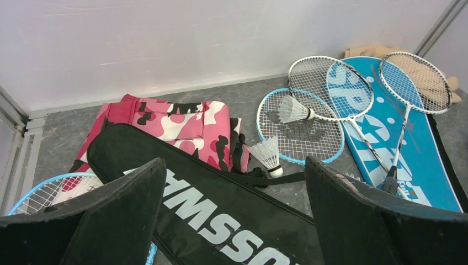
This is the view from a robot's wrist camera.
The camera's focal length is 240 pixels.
Relative to the gripper's fingertips, what are the x, y and z of the black racket handle? Camera axes x right, y down, z forward; units cm.
(27.3, 6.9, 27.4)
Report the 3D vector pointing from the gripper's fingertips to the white feather shuttlecock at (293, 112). Axes: x right, y down, z forward. Units: cm.
(12.1, -6.2, 36.1)
